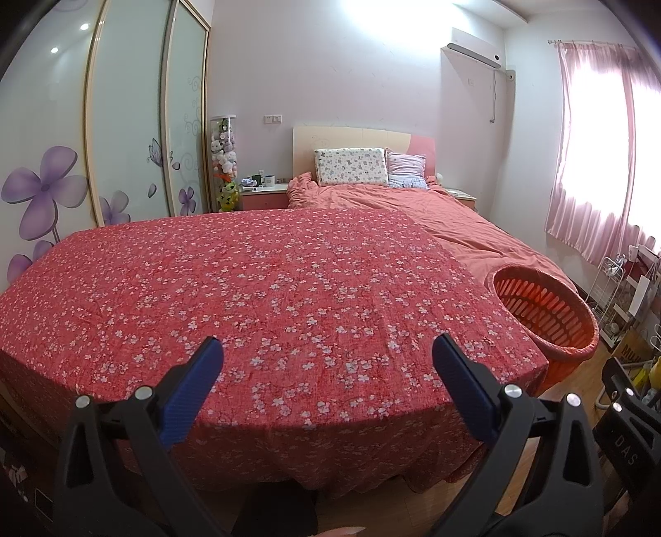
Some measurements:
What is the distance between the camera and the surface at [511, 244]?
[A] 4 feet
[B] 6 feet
[A]
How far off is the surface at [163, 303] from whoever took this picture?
1 foot
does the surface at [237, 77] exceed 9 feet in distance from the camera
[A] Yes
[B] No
[B]
